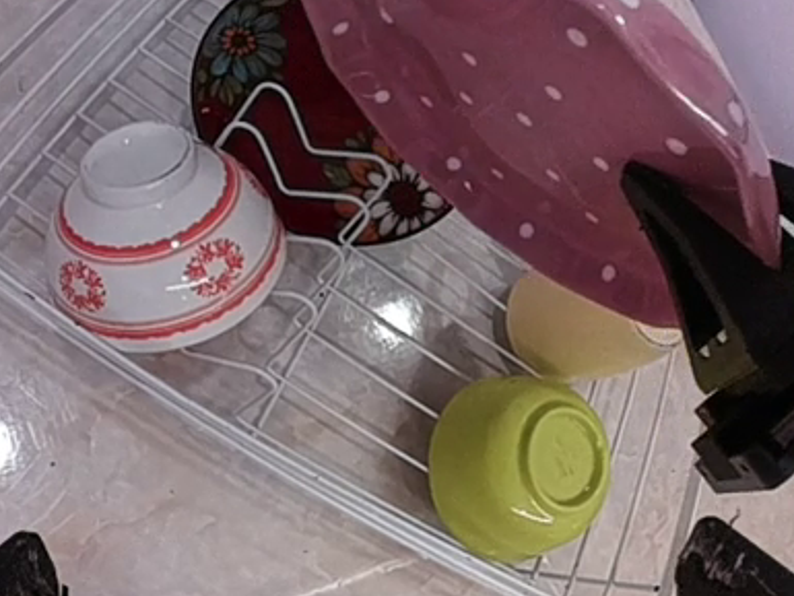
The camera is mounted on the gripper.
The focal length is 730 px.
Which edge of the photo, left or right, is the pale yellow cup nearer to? Right
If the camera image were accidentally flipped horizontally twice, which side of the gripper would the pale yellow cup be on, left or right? Right
